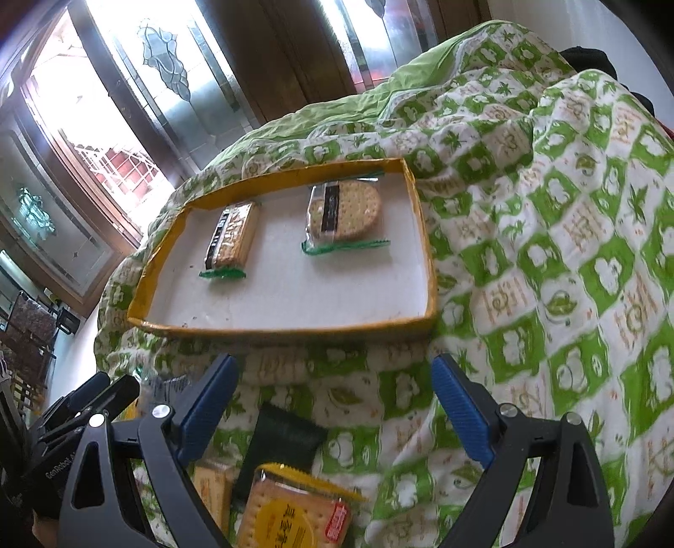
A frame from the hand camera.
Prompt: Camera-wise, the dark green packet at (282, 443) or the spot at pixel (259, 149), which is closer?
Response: dark green packet at (282, 443)

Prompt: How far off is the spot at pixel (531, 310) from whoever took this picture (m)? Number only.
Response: 0.136

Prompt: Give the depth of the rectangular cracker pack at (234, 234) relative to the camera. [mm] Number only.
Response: 264

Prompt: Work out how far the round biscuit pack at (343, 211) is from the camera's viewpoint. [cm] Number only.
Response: 23.9

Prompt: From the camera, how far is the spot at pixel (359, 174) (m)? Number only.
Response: 0.262

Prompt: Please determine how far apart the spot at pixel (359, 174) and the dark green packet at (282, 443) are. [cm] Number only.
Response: 26.3

